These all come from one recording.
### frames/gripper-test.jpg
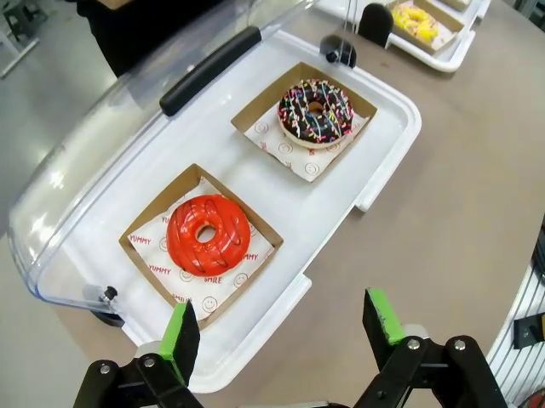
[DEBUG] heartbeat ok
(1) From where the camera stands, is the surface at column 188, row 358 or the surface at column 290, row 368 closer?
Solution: the surface at column 188, row 358
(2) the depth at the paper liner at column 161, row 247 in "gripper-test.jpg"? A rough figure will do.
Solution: 35cm
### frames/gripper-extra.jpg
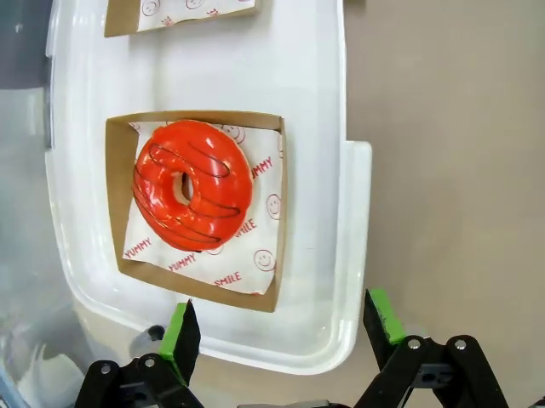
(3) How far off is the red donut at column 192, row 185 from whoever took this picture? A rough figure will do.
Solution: 20cm
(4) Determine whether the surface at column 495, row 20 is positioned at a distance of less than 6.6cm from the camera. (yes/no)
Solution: no
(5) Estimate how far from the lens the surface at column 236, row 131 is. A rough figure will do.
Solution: 21cm
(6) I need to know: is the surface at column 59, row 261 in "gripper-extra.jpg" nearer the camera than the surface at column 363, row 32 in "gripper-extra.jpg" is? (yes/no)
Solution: no
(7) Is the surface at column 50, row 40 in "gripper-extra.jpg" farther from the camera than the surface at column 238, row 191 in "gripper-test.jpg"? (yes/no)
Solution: no
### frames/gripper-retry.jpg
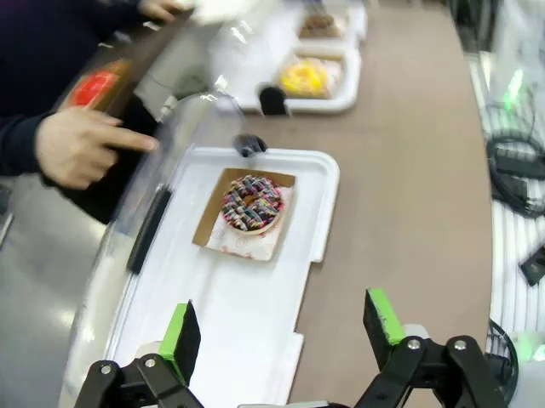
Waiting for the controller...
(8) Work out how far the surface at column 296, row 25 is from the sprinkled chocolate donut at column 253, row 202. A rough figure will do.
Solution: 53cm
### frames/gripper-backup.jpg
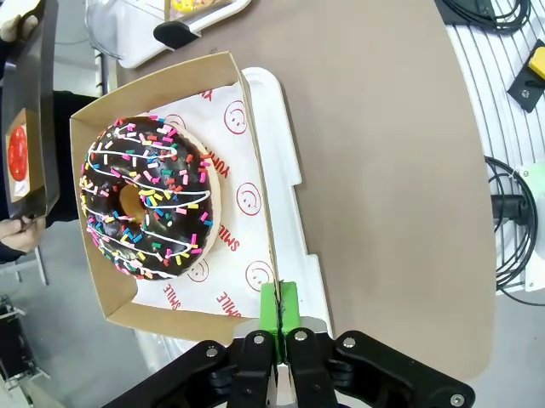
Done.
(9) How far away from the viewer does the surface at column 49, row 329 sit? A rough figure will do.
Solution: 265cm
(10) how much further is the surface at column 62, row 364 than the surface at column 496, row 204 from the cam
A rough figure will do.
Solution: 227cm
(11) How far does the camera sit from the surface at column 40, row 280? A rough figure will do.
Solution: 254cm
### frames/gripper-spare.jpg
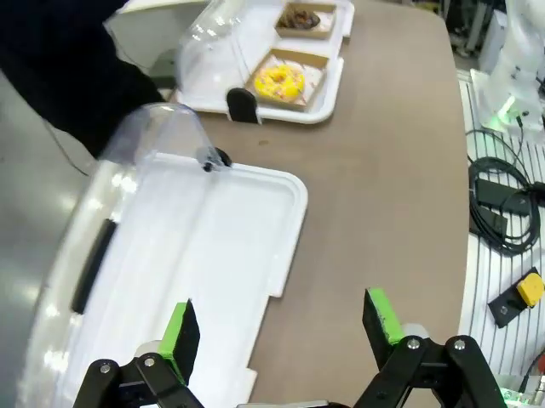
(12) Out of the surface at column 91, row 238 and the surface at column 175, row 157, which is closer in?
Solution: the surface at column 91, row 238
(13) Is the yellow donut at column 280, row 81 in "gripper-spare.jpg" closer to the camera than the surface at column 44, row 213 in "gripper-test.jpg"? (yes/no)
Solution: no
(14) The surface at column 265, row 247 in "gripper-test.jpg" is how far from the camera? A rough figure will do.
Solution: 35cm
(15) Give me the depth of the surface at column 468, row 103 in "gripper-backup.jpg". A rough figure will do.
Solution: 33cm
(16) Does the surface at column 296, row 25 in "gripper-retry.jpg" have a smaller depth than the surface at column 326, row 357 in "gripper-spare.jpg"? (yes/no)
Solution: no
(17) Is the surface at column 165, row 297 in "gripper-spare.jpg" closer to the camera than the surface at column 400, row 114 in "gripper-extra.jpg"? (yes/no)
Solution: no
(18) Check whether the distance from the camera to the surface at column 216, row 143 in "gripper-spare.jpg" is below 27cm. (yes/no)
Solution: no
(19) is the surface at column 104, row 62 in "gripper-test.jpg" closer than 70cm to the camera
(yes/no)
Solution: no
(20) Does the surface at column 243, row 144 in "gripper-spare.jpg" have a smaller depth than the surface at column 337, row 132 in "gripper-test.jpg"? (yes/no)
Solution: no
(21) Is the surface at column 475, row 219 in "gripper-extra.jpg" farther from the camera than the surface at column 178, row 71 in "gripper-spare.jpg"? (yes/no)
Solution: no
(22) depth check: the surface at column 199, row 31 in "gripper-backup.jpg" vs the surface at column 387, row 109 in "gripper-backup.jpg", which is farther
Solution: the surface at column 199, row 31 in "gripper-backup.jpg"
